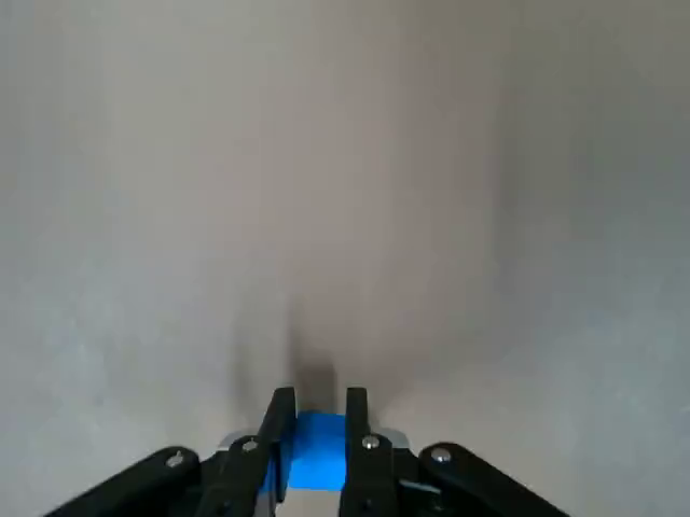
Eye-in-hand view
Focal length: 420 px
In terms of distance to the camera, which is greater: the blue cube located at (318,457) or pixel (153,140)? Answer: pixel (153,140)
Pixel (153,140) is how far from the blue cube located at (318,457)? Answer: Straight line: 137 mm.
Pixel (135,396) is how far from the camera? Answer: Depth: 169 mm.
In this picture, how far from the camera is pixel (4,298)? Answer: Close to 166 mm.
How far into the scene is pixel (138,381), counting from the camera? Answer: Close to 169 mm.
